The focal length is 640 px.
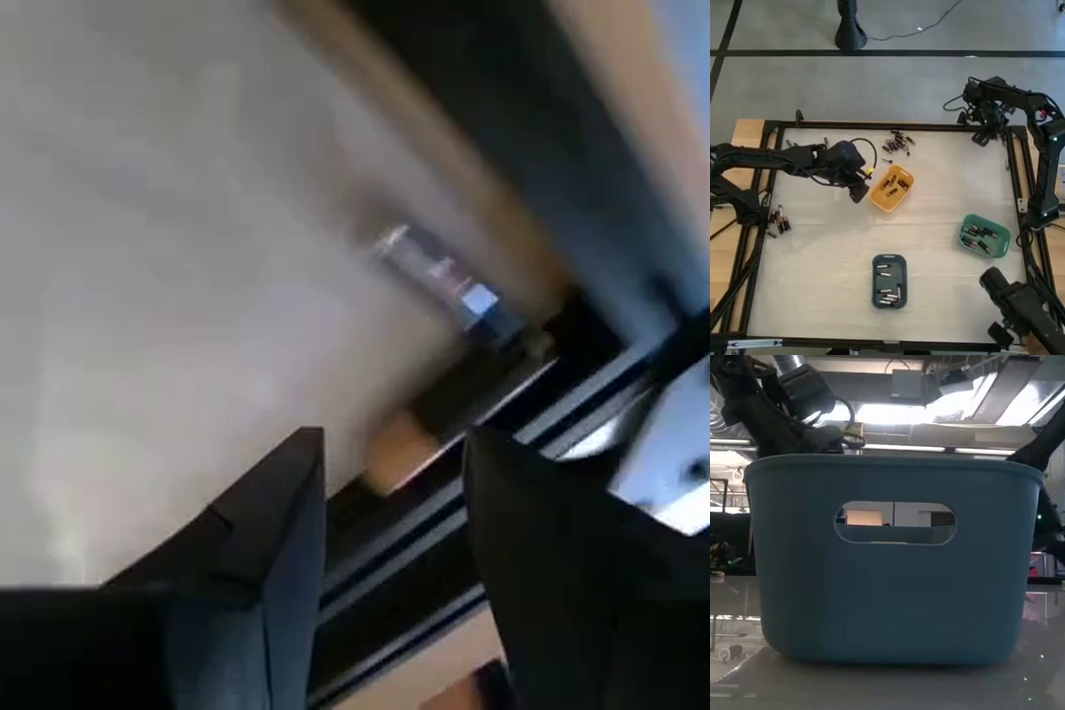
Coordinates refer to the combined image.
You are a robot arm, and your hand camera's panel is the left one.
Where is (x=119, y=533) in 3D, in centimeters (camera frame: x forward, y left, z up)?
(15.3, 5.7, -4.3)

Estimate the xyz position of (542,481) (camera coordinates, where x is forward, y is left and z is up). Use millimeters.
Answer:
(82, -24, -16)

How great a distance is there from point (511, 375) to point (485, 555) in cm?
5.3

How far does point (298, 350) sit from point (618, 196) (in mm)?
65

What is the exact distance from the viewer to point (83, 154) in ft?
0.301

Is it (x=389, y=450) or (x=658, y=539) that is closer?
(x=658, y=539)

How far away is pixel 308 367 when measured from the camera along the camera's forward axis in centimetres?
13.4

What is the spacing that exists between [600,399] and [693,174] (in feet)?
0.169

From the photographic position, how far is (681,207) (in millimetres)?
120

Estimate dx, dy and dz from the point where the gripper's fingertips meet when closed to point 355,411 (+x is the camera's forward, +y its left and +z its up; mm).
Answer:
(38, 7, 6)

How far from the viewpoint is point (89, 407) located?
0.406ft

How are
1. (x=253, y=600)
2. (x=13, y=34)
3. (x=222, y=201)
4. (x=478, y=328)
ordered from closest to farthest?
(x=253, y=600) → (x=13, y=34) → (x=222, y=201) → (x=478, y=328)

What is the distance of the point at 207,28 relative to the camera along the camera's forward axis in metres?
0.086

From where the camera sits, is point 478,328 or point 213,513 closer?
point 213,513

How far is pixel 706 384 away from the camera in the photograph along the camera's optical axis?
151 millimetres

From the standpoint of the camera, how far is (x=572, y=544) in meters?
0.068

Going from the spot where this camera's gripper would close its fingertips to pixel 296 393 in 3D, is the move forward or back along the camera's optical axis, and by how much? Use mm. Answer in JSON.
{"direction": "forward", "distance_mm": 29}

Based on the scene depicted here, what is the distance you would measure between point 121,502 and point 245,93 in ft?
0.317

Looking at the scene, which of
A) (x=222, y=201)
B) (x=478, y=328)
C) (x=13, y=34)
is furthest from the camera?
(x=478, y=328)

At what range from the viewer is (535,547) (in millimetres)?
77

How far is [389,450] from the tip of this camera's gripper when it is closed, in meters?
0.040

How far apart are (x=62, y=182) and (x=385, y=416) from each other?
8.7cm

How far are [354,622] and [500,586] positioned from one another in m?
0.134

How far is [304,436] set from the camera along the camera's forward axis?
0.100 metres

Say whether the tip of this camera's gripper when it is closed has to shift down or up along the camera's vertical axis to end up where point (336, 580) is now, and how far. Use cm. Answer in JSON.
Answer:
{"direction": "down", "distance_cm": 4.0}

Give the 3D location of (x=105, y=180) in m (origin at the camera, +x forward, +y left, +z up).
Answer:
(0.095, 0.038, 0.026)

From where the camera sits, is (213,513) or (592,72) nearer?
(213,513)
